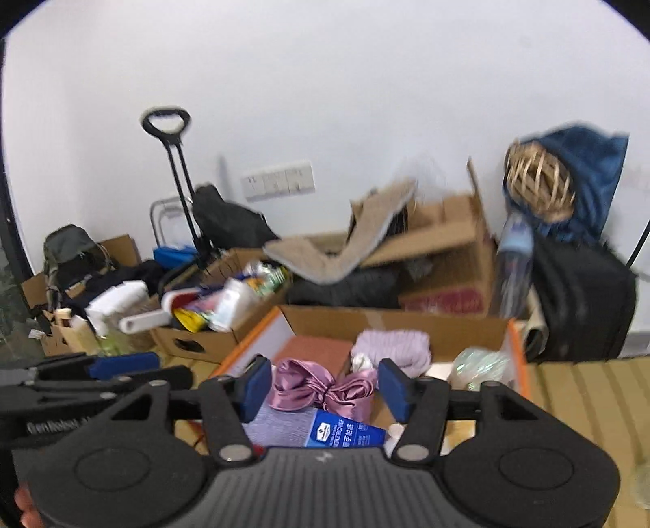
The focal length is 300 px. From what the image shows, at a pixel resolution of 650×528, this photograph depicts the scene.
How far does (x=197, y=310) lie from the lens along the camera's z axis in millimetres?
480

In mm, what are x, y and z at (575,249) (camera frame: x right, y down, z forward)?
(547, -96, 489)

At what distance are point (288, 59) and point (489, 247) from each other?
787mm

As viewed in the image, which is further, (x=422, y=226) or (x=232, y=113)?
(x=232, y=113)

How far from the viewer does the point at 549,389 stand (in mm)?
285

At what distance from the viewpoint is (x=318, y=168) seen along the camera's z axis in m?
0.871

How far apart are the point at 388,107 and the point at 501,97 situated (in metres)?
0.331

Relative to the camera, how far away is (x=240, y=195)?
0.992 metres

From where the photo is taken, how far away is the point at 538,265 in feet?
1.342

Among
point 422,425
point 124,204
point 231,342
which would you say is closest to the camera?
point 422,425

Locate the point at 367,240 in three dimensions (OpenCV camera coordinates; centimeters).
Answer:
(7.4, -9.5, 53.0)

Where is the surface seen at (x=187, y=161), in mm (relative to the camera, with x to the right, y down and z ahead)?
(-525, -501, 982)

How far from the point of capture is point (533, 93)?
54.9cm

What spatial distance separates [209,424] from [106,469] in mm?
31

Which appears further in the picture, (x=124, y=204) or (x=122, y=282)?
(x=124, y=204)

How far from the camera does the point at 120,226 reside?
1225mm

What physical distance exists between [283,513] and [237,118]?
106.3cm

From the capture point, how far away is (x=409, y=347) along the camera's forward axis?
1.138ft

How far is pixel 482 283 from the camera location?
47.5cm

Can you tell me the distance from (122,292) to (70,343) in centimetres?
16.4

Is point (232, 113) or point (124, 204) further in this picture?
point (124, 204)

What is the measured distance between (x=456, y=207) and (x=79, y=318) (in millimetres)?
880

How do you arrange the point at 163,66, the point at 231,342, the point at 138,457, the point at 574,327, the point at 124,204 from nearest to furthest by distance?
the point at 138,457 → the point at 574,327 → the point at 231,342 → the point at 163,66 → the point at 124,204
